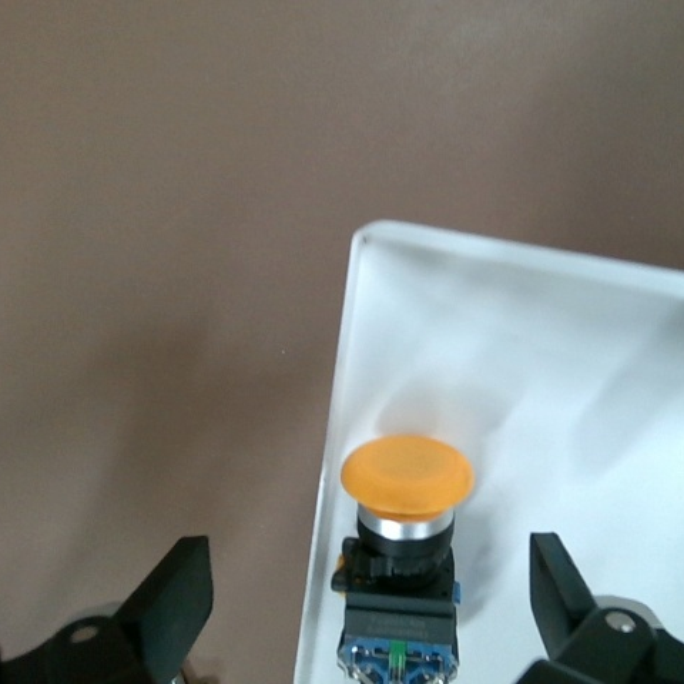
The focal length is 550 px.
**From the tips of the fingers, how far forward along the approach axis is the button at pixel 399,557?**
0.8 cm more.

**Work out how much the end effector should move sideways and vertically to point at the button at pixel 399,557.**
Move 0.9 cm to the right and 0.8 cm down.

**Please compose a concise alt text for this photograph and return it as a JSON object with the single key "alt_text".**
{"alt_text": "An orange push button switch lying in a white tray on a brown surface, with two black gripper fingers at the lower edge."}

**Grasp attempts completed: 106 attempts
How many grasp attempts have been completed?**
106 attempts

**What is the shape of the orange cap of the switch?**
Round, like a mushroom cap

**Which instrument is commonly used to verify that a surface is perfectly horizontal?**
A spirit level

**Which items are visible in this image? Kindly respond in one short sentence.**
The image shows an orange push button switch, a white tray, a brown surface and two black gripper fingers.

